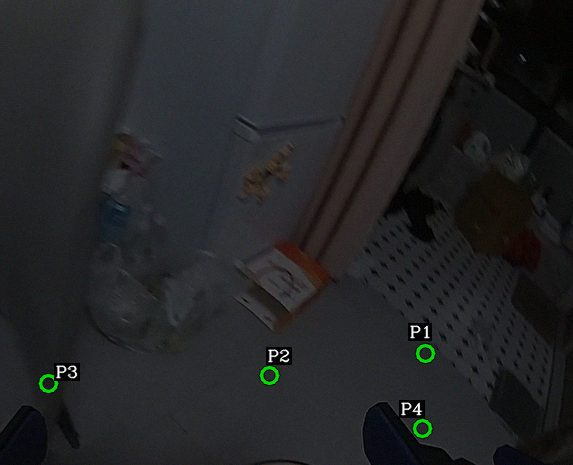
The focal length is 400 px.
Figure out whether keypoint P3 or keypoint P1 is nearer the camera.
keypoint P3

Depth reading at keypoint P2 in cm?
105.8 cm

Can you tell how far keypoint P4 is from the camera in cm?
110.5 cm

